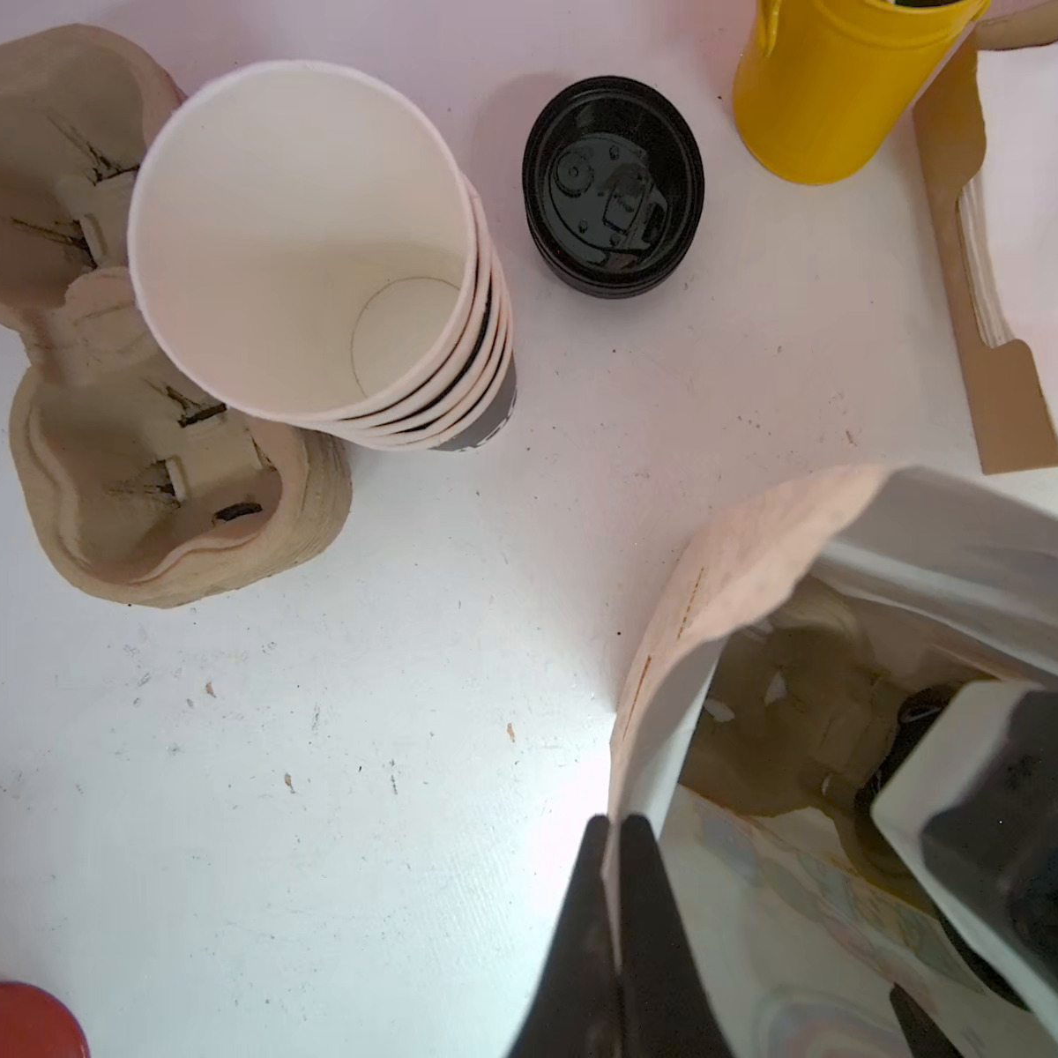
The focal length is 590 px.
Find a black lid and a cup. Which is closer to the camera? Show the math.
Black lid: pixel (612, 163), depth ≈ 30.7 cm
Cup: pixel (301, 222), depth ≈ 19.8 cm
Compare the depths: 19.8 < 30.7
Answer: cup
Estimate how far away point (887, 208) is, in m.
0.343
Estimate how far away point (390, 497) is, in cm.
32.8
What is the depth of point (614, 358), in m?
0.334
